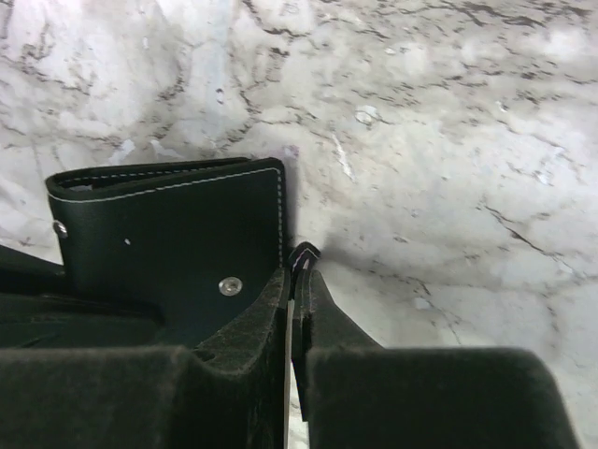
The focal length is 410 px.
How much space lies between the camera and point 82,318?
0.15m

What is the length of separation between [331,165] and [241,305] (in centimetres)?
7.3

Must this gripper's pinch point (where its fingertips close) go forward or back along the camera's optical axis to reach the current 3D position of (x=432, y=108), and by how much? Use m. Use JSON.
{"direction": "back", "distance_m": 0.023}

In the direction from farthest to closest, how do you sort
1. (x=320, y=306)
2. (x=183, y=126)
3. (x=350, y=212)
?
(x=183, y=126) > (x=350, y=212) > (x=320, y=306)

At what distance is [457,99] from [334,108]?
1.63 inches

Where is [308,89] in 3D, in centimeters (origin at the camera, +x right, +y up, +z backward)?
(0.4, 4.8, -14.4)

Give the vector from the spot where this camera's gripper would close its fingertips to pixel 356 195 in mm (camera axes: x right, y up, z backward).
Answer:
(21, 30, -1)

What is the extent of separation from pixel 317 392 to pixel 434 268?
0.12 m

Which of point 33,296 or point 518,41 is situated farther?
point 33,296

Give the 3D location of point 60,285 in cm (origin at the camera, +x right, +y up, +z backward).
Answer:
(-8.8, -2.3, -15.3)

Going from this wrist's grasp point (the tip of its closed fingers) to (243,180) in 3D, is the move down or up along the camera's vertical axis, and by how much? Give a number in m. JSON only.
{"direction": "up", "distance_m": 0.036}

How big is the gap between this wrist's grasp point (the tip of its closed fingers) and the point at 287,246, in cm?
2.5

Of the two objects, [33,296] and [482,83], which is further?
[33,296]

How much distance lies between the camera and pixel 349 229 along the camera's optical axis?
157 millimetres

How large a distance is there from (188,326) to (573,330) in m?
0.15

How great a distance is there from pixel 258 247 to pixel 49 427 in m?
0.14

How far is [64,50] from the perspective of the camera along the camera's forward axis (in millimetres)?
192

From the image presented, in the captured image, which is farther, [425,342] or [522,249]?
[425,342]

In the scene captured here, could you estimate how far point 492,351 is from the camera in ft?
0.11

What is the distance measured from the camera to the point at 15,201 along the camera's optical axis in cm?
26.1

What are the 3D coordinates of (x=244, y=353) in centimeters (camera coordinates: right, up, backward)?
(-1.0, -2.4, -7.5)

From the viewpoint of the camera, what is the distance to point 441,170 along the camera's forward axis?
13.2cm

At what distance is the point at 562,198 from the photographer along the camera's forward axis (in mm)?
119

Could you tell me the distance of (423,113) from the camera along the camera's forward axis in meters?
0.13

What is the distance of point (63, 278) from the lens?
0.15 metres

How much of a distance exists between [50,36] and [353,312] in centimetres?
18.8

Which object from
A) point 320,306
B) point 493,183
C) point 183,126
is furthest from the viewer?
point 183,126
